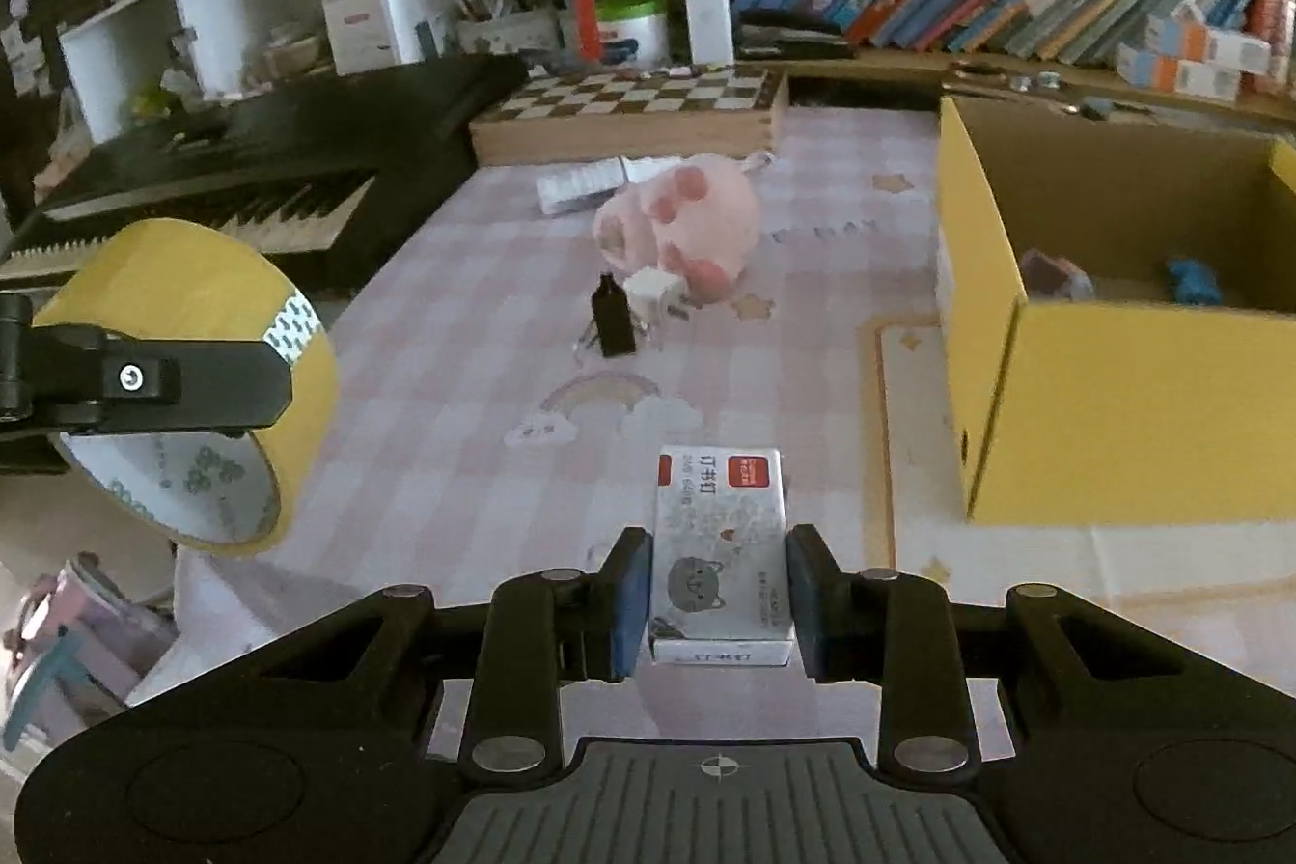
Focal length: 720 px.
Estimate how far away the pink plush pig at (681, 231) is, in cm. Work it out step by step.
Real span: about 8.2 cm
Endpoints: (657, 177), (712, 302)
Apparent span = sqrt((712 - 657)^2 + (302 - 177)^2) = 137 px
Distance from the camera = focal length * real span / apparent span = 720 * 8.2 / 137 = 43.1 cm
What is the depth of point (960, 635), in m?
0.086
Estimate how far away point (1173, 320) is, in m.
0.211
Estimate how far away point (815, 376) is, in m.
0.377
